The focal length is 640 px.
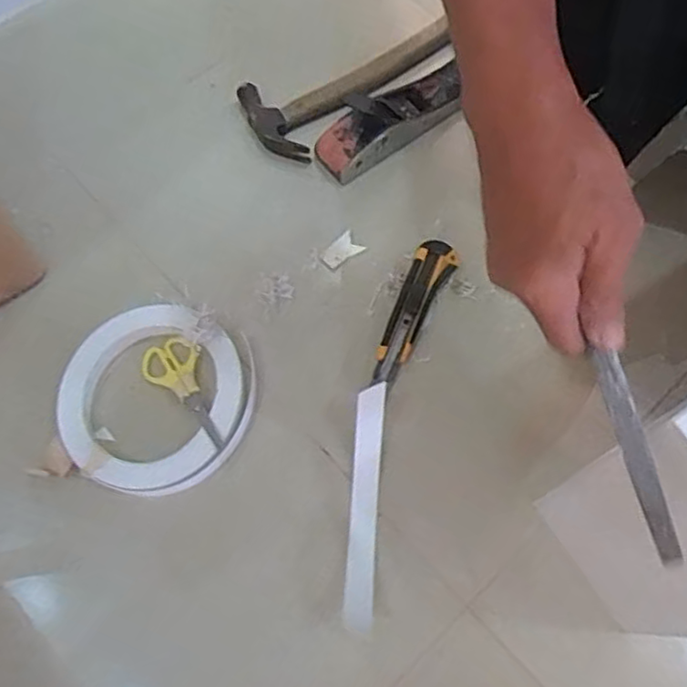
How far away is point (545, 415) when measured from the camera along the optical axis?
22.56 inches

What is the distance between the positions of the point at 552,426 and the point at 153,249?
426mm

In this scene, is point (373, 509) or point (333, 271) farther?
point (333, 271)

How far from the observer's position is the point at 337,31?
31.81 inches

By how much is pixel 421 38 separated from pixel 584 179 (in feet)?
1.683

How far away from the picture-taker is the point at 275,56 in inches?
30.55

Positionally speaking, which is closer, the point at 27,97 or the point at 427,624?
the point at 427,624

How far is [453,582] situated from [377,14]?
0.693 m

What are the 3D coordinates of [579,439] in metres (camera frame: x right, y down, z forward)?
(0.206, 0.084, 0.556)

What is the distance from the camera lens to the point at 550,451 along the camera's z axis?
1.840 ft

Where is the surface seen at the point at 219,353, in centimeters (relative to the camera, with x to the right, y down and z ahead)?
(-11.2, 0.9, 57.2)

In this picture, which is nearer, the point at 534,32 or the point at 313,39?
the point at 534,32

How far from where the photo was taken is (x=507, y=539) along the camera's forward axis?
0.538 meters

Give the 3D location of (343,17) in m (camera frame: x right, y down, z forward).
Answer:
(-0.001, -0.414, 0.810)

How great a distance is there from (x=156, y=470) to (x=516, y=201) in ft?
1.213

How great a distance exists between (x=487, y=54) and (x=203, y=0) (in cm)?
63.4

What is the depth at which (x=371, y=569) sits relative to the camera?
0.507 meters

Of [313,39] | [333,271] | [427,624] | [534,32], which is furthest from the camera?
[313,39]

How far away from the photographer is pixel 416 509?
559 millimetres

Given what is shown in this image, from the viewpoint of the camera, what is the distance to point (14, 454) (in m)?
0.573

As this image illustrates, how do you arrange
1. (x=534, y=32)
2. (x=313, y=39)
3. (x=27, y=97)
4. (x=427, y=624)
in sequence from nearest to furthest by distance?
(x=534, y=32)
(x=427, y=624)
(x=27, y=97)
(x=313, y=39)

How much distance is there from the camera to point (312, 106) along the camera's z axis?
27.59 inches

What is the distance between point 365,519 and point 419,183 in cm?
34.8
